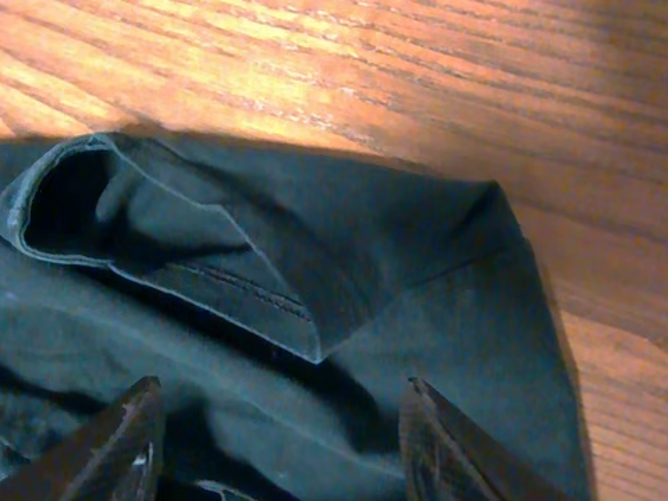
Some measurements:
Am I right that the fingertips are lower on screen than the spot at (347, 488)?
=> no
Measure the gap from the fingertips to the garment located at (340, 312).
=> 5.9 centimetres
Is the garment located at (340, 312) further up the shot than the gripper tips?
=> yes
